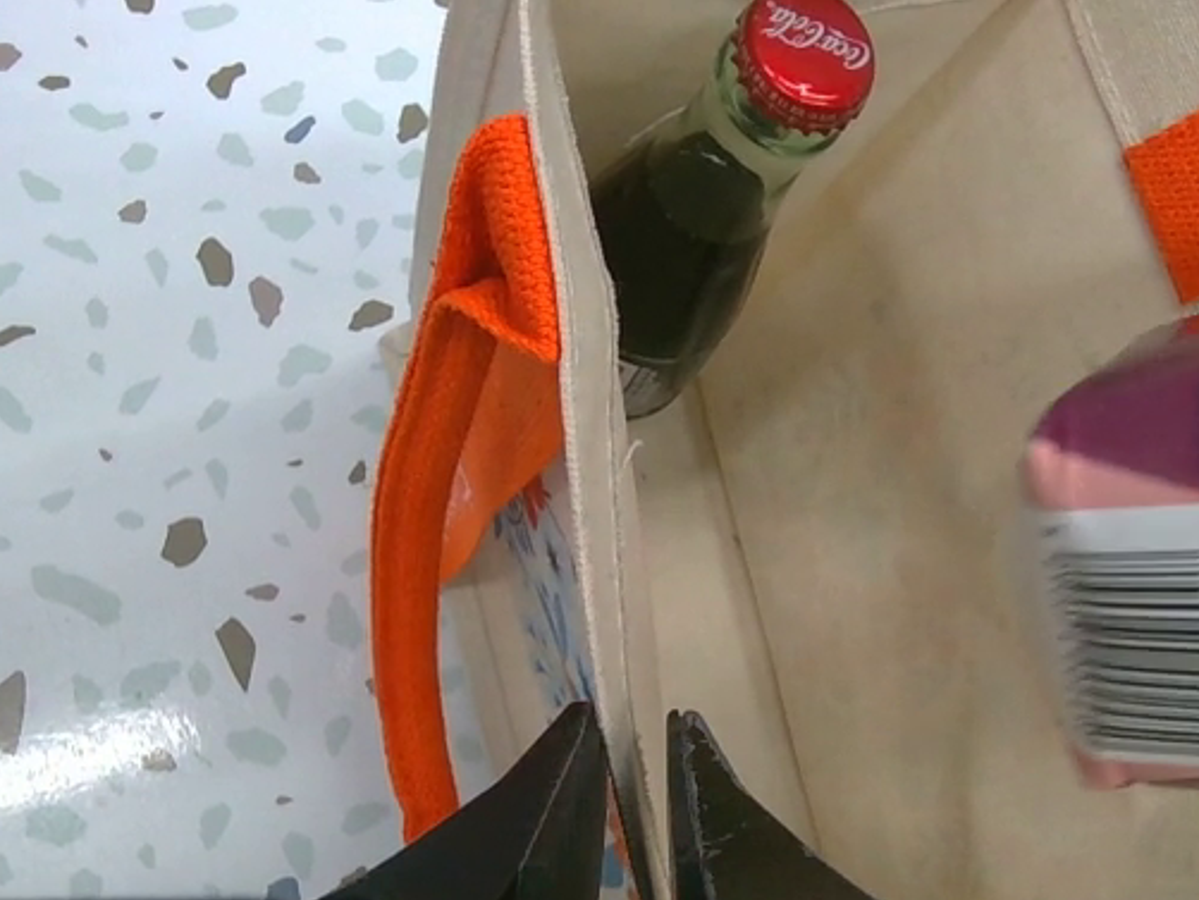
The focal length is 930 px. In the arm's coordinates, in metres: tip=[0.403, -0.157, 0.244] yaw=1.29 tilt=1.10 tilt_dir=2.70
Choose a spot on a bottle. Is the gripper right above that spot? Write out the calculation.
Bottle: at (684, 206)
Where the gripper would land: (635, 724)
Gap right in the image ≈ 0.019 m
Gap up in the image ≈ 0.116 m
Image right, in the arm's axes = (cos(yaw), sin(yaw)) = (cos(1.29), sin(1.29)) = (0.277, 0.961)
Image up, in the arm's axes = (-sin(yaw), cos(yaw)) = (-0.961, 0.277)
Move = gap right * image right + gap up * image up = 0.019 * (0.277, 0.961) + 0.116 * (-0.961, 0.277) = (-0.106, 0.050) m
New position = tip + move = (0.403, -0.157) + (-0.106, 0.050) = (0.297, -0.107) m
Distance to move = sqrt((-0.106)^2 + 0.050^2) = 0.117 m
Lined up (within 0.02 m)? 0.117 >= 0.02, so no
